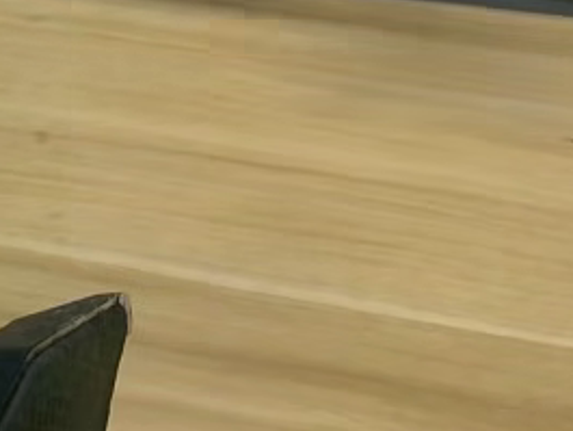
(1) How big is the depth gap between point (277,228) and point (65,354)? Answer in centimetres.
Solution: around 16.1cm
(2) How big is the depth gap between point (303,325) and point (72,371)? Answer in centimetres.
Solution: around 13.2cm
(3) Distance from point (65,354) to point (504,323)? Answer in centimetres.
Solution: around 15.0cm
